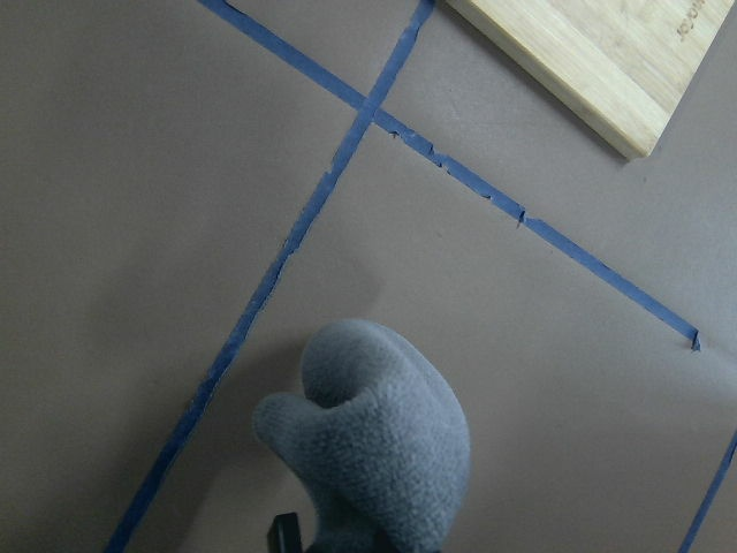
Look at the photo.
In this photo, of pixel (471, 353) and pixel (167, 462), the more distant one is pixel (471, 353).
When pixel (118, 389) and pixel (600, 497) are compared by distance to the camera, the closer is pixel (118, 389).
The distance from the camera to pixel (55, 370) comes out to 29.3cm.
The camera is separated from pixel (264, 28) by 30.9cm.
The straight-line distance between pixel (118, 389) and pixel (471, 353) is 22.1cm.
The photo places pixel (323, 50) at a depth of 32.0cm.
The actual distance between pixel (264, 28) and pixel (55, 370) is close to 22.5cm.
